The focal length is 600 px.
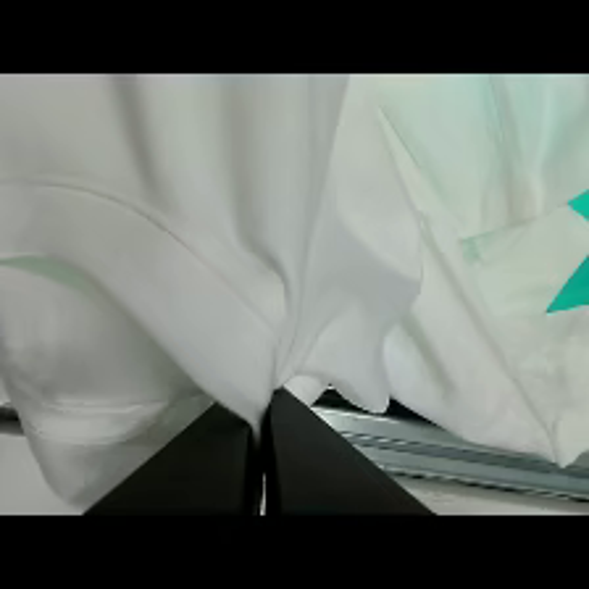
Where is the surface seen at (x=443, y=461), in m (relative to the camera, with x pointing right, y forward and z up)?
(0.123, 0.394, -0.088)

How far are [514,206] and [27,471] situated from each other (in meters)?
0.33

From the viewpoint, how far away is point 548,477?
40.1cm

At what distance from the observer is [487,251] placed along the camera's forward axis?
1.144 ft

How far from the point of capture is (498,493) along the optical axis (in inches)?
15.81

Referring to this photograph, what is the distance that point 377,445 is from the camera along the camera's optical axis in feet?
1.27

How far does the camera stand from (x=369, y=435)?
384mm

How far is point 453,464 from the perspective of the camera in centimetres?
39.5

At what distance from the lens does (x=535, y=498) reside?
1.325ft

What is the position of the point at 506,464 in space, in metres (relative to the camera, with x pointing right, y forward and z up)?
(0.165, 0.396, -0.090)

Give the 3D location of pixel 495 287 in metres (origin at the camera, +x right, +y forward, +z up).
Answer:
(0.140, 0.351, 0.023)

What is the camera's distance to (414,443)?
388mm

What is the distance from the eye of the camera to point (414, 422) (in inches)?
15.12
